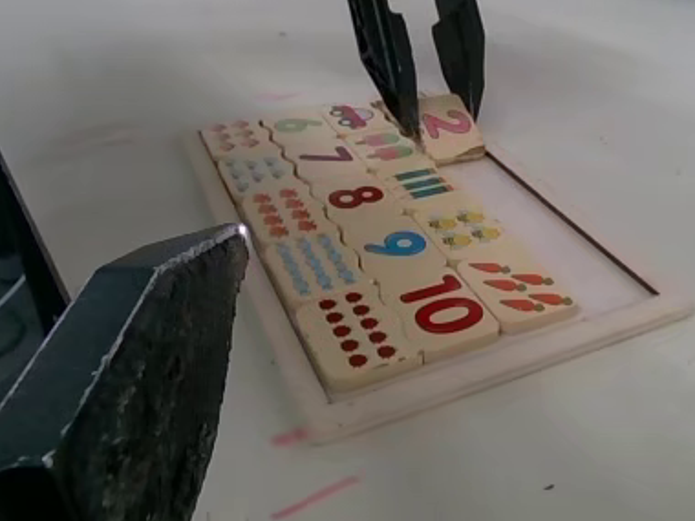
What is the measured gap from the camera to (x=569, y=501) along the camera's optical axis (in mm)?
168

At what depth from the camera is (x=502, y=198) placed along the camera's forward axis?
28.0 centimetres

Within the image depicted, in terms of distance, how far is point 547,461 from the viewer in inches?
7.00

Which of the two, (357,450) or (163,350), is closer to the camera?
(163,350)

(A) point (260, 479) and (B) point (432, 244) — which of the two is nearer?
(A) point (260, 479)

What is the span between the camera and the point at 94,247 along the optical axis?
0.869ft

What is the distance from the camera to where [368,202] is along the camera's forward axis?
274 mm

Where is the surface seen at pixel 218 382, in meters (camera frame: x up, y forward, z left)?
(-0.015, 0.095, 0.016)

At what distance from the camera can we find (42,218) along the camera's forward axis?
28.4 centimetres

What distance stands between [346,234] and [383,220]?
0.63 inches

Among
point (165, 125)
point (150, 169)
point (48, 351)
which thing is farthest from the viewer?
point (165, 125)

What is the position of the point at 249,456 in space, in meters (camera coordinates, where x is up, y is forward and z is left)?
(-0.048, 0.185, 0.024)

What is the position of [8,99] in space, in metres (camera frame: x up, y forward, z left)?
(0.084, 0.382, 0.175)

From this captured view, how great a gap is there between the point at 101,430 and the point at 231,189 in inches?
8.98

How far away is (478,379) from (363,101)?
20.4cm

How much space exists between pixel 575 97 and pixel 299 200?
173 mm

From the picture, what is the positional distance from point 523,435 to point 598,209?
12.0 centimetres

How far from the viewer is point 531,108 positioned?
1.146ft

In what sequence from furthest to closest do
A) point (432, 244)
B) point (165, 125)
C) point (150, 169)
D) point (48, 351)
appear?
1. point (165, 125)
2. point (150, 169)
3. point (432, 244)
4. point (48, 351)

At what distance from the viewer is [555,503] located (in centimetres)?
16.8

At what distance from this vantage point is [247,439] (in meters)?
0.189

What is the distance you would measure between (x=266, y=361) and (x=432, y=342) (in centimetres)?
4.8

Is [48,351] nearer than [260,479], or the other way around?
[48,351]
